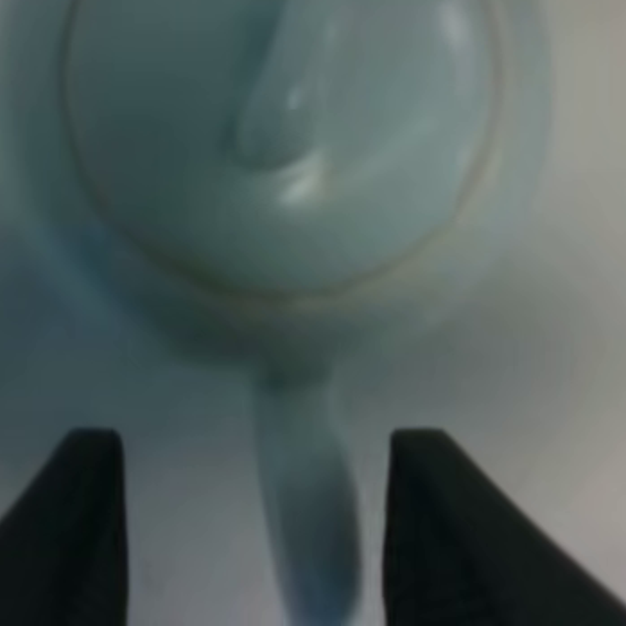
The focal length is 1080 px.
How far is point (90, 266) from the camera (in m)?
0.19
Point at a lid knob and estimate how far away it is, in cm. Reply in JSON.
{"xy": [284, 88], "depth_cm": 18.9}
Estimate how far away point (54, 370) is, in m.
0.19
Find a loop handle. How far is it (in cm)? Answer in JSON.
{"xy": [311, 508], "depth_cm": 19.4}
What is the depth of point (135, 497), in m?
0.19
